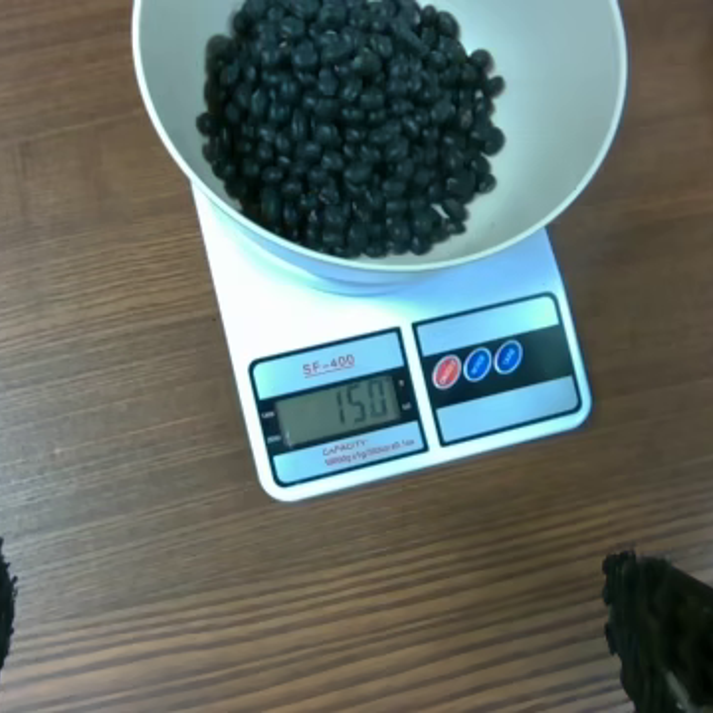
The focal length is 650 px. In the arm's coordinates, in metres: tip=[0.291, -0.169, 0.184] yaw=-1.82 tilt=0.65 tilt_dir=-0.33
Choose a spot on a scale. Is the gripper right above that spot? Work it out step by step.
Scale: pixel (405, 379)
Spot straight below the gripper: (297, 519)
Gap right in the image ~ 0.045 m
Gap up in the image ~ 0.060 m
Image right, in the arm's axes = (cos(yaw), sin(yaw)) = (cos(-1.82), sin(-1.82)) = (-0.247, -0.969)
Image up, in the arm's axes = (-sin(yaw), cos(yaw)) = (0.969, -0.247)
Move = gap right * image right + gap up * image up = 0.045 * (-0.247, -0.969) + 0.060 * (0.969, -0.247) = (0.047, -0.058) m
Target = tip + move = (0.291, -0.169) + (0.047, -0.058) = (0.338, -0.227) m
Length of the move = sqrt(0.047**2 + (-0.058)**2) = 0.075 m
Lined up (within 0.02 m)? 0.075 >= 0.02, so no
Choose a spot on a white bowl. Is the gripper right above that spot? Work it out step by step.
White bowl: pixel (553, 40)
Spot straight below the gripper: (297, 519)
Gap right in the image ~ 0.096 m
Gap up in the image ~ 0.186 m
Image right, in the arm's axes = (cos(yaw), sin(yaw)) = (cos(-1.82), sin(-1.82)) = (-0.247, -0.969)
Image up, in the arm's axes = (-sin(yaw), cos(yaw)) = (0.969, -0.247)
Move = gap right * image right + gap up * image up = 0.096 * (-0.247, -0.969) + 0.186 * (0.969, -0.247) = (0.157, -0.139) m
Target = tip + move = (0.291, -0.169) + (0.157, -0.139) = (0.448, -0.308) m
Length of the move = sqrt(0.157**2 + (-0.139)**2) = 0.210 m
Lined up (within 0.02 m)? 0.210 >= 0.02, so no
